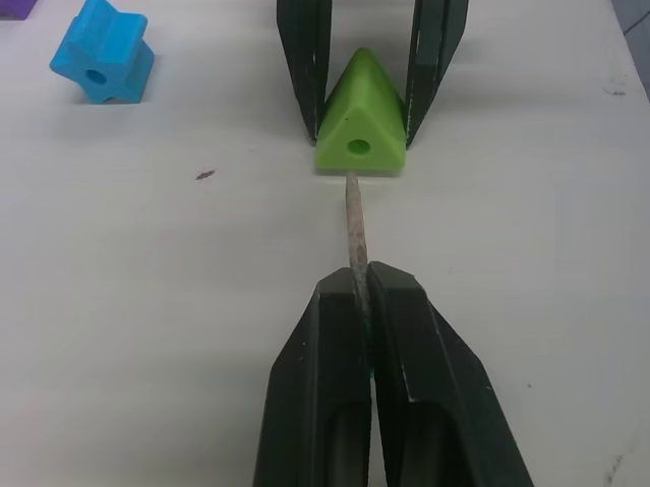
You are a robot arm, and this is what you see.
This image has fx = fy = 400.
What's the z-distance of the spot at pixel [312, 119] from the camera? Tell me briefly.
The depth is 13.9 centimeters.
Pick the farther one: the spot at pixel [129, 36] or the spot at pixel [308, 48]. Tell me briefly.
Probably the spot at pixel [129, 36].
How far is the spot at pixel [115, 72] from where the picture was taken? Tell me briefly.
15.4 centimeters from the camera.
